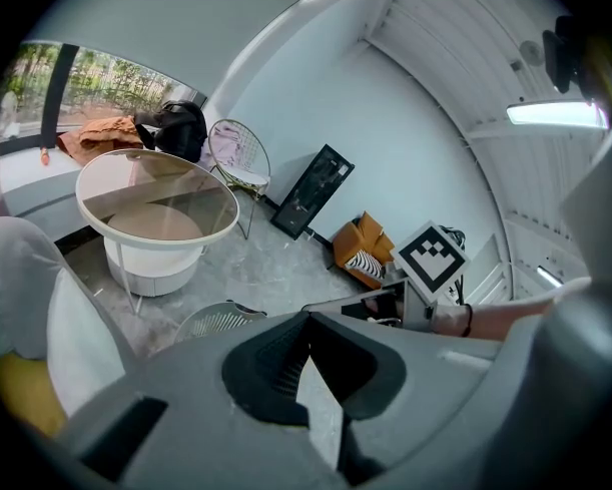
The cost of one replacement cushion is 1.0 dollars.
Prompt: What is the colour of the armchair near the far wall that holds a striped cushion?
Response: The armchair is orange-brown.

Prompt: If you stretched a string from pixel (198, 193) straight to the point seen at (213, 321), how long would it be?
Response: 24.9 inches

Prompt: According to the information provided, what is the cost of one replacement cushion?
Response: 1.0 dollars

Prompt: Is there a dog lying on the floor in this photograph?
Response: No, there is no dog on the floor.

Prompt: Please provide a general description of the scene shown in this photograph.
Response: The photograph shows an indoor room with a grey floor and pale walls, seen through a wide-angle lens with part of a gripper in the foreground. A round table stands on the left near a window with greenery outside, and several seats are placed around the room. A person's arm extends in from the right, close to a black-and-white square marker.

